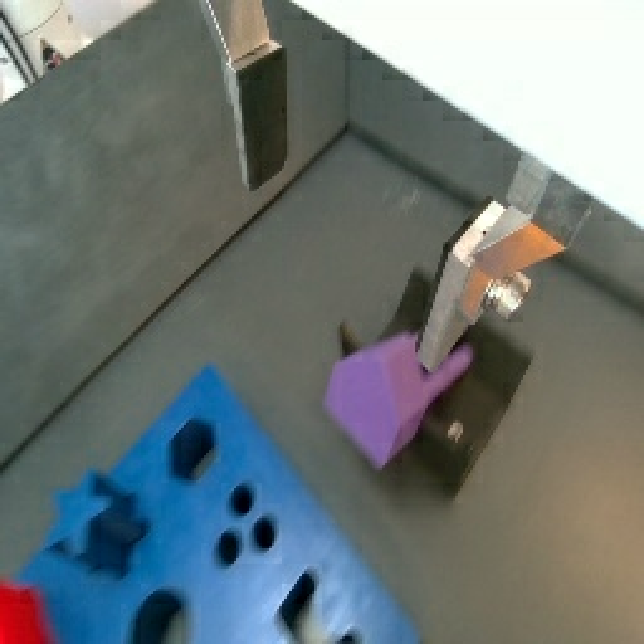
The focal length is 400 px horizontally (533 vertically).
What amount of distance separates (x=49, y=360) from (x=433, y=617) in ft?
1.322

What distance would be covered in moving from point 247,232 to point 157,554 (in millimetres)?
297

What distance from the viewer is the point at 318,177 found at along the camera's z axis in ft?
1.694

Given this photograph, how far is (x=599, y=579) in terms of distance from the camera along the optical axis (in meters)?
0.279

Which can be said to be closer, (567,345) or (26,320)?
(567,345)

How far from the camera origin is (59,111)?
40.1 cm

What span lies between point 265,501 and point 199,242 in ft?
0.864

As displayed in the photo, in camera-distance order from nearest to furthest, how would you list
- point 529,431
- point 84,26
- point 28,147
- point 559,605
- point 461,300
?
1. point 461,300
2. point 559,605
3. point 529,431
4. point 28,147
5. point 84,26

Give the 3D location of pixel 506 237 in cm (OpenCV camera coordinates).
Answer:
(4.7, -1.6, 9.5)

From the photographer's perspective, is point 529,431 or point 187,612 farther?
point 529,431

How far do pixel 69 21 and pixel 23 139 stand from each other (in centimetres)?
22.2

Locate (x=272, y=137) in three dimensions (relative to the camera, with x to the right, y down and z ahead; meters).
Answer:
(-0.015, -0.052, 0.144)

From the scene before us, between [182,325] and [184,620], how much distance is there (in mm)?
225

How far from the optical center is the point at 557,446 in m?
0.324

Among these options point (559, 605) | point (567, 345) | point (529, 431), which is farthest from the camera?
point (567, 345)

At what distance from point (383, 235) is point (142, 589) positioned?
347 mm

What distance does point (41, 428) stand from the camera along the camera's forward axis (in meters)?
0.406

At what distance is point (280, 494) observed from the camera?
290mm

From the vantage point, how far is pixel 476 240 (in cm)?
10.5

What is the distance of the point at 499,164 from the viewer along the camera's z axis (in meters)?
0.427

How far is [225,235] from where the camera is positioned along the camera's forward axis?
475mm

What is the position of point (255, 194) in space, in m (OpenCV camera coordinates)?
(-0.073, -0.121, 0.490)
